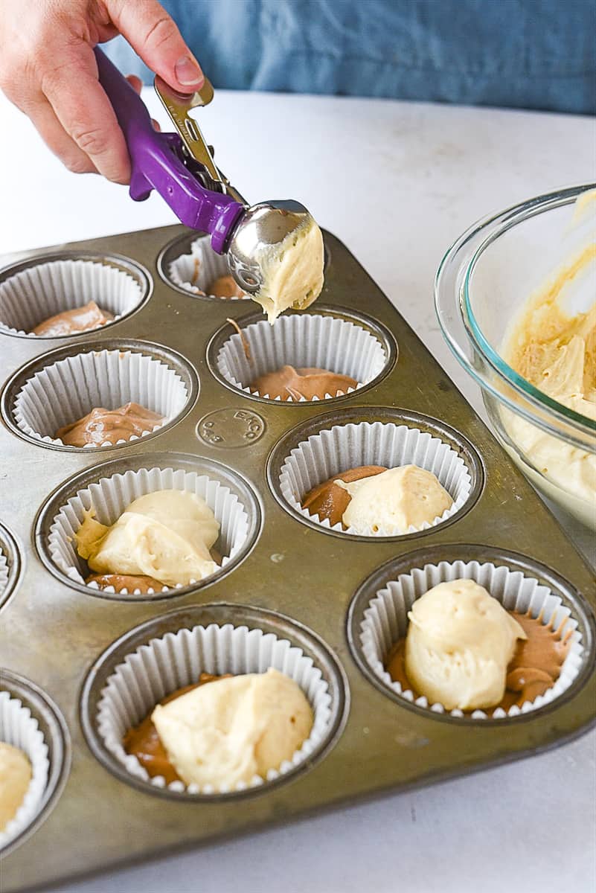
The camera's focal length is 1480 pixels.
The scoop of pale batter at column 234, row 728 and the chocolate batter at column 521, row 666 are nine centimetres apart.
From the viewpoint of this photo, the chocolate batter at column 521, row 666 is forty-seven centimetres away.
Depth comparison of the white paper cupcake liner at column 187, row 670 and the purple cookie scoop at column 164, row 164: the farther is the purple cookie scoop.
